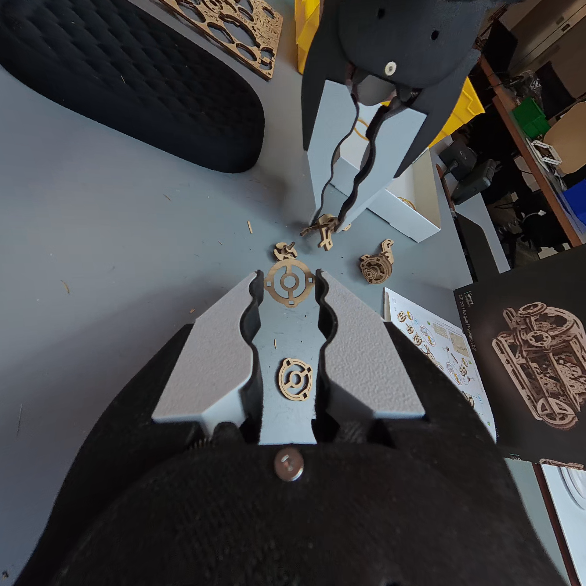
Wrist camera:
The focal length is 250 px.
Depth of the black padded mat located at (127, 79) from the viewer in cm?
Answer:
17.7cm
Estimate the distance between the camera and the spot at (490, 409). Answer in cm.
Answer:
27.8cm
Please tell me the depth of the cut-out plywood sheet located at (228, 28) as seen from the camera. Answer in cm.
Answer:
29.4cm
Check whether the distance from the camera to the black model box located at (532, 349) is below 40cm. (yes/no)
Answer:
Yes
